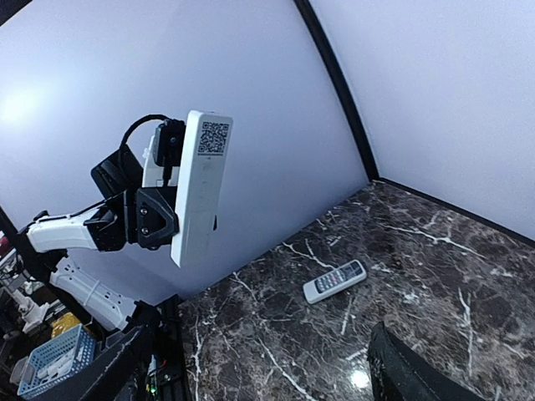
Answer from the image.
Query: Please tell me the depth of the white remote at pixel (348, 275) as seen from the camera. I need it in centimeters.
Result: 55.8 centimeters, roughly.
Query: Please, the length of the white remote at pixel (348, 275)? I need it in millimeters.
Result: around 132 millimeters
